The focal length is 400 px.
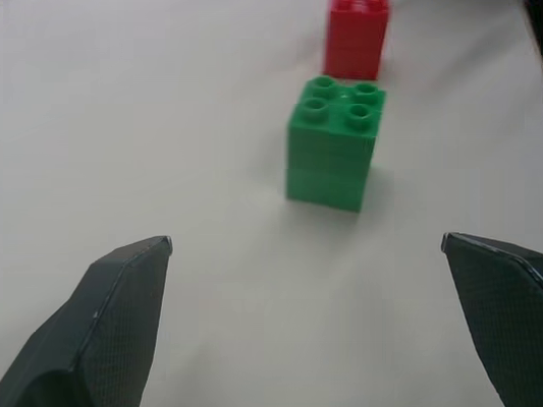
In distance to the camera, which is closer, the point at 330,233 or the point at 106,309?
the point at 106,309

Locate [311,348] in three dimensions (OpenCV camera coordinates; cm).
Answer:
(1.1, 4.2, 11.4)

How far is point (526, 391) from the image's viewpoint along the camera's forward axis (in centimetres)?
7.1

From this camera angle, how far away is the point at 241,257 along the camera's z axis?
0.143 metres

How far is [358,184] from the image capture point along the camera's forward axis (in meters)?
0.152

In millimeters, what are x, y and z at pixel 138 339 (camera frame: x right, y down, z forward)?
(-25, 26, 75)

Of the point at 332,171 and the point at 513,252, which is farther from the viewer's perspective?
the point at 332,171

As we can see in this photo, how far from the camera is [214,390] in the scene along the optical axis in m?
0.095

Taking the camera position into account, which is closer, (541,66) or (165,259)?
(165,259)

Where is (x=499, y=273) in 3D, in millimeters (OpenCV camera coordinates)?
(45, 14, 79)

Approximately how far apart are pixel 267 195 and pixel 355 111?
0.048 m

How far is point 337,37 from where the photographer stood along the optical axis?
0.704 feet

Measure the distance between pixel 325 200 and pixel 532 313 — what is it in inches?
3.79

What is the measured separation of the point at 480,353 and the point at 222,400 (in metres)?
0.059

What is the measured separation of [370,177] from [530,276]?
102 mm

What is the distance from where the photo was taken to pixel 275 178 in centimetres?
17.3

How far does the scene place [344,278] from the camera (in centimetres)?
13.6

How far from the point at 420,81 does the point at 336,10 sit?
59mm

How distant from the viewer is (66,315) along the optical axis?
0.062m

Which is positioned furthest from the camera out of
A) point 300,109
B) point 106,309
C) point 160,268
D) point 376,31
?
point 376,31

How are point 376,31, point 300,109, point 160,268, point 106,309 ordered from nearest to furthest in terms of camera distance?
point 106,309, point 160,268, point 300,109, point 376,31

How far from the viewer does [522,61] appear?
0.234m
